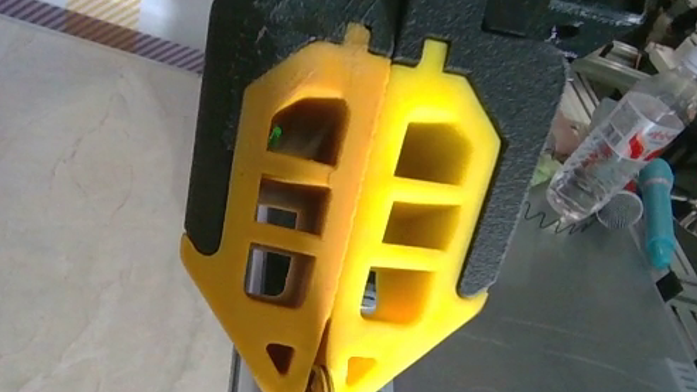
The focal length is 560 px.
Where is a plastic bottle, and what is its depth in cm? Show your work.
Position in the image: (656, 108)
Edge pixels: (612, 110), (655, 155)
Size in pixels = √((655 - 612)² + (155 - 110)²) = 62 px
True size ≈ 7.0 cm
Distance from the camera = focal length · true size / size in pixels = 560 · 7.0 / 62 = 63.2 cm
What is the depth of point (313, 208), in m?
0.087
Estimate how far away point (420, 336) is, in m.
0.094
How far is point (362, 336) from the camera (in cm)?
9.2
